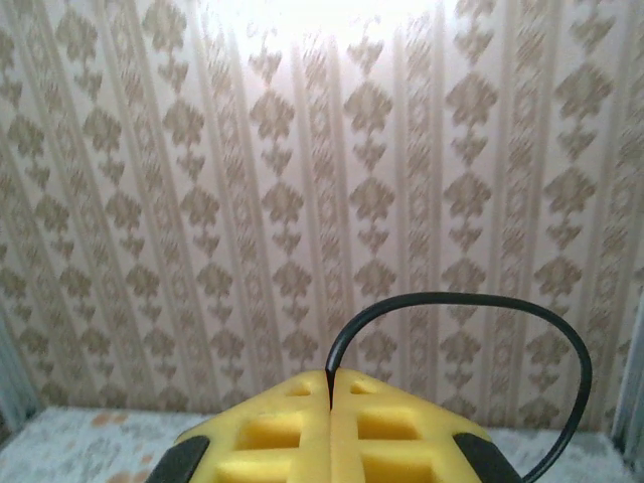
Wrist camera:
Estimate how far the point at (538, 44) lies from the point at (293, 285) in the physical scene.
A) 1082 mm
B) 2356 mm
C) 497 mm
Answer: C
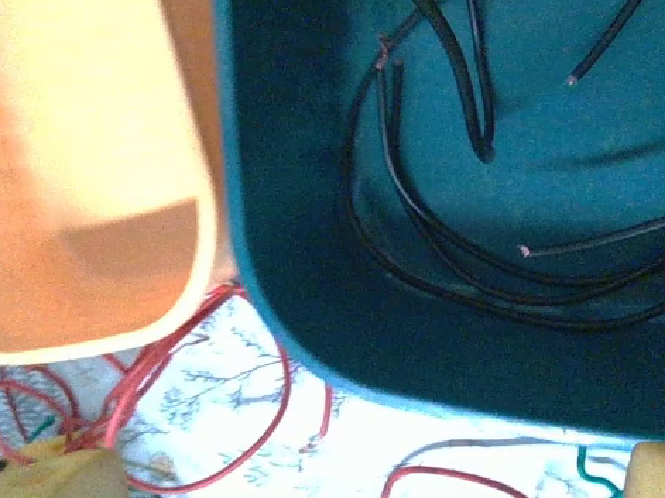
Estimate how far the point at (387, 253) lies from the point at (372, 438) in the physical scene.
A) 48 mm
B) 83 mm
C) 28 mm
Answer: B
